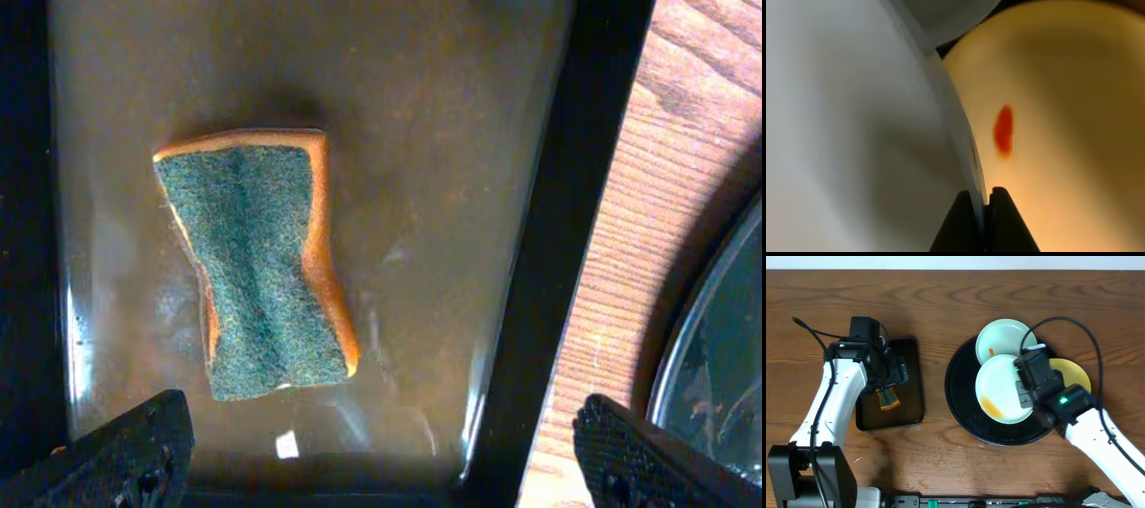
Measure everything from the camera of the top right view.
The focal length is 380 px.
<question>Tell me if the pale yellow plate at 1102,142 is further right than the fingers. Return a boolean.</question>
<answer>true</answer>
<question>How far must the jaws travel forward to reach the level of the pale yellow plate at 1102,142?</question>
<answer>around 13.8 cm</answer>
